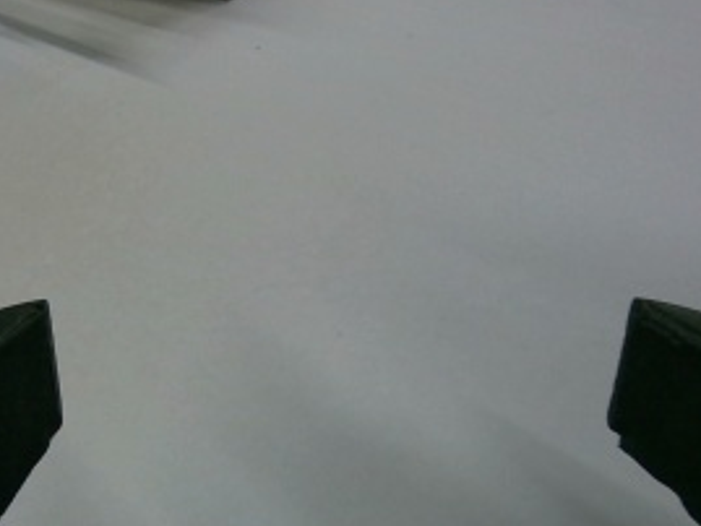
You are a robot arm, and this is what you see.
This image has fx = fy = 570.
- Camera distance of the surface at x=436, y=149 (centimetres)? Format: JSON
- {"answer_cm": 19.6}
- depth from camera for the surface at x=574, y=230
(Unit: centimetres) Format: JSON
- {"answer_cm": 16.6}
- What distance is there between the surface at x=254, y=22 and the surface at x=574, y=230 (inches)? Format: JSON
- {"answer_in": 7.6}
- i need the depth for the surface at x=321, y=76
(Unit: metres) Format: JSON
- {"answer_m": 0.236}
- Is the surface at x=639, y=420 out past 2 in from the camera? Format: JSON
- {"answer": true}
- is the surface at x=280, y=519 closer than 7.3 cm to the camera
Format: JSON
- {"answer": false}
